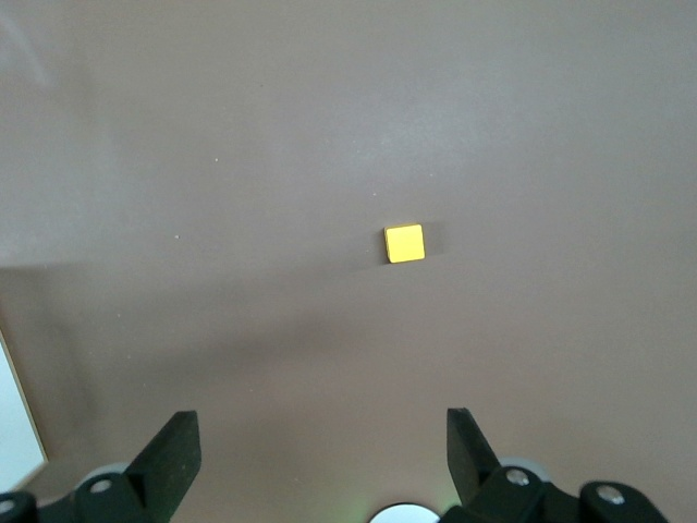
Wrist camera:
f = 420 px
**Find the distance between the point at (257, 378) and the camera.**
696 millimeters

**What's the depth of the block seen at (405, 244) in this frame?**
610 millimeters

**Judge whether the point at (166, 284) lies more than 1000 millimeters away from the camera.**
No

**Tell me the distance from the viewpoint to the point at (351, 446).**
714 millimeters

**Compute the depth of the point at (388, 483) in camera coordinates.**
724 millimeters

